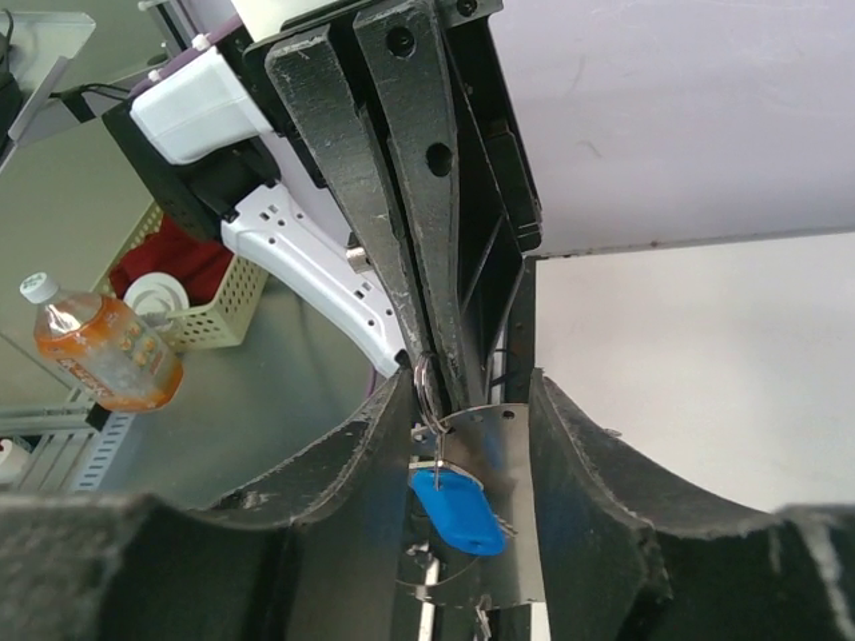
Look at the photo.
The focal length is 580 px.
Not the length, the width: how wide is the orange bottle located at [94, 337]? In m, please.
~0.093 meters.
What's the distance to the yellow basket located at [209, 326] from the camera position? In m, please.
~0.726 meters.
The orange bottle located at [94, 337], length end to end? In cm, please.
~20.1 centimeters.
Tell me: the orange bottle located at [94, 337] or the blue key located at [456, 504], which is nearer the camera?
The blue key.
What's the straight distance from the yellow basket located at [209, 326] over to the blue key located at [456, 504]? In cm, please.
~64.7 centimeters.
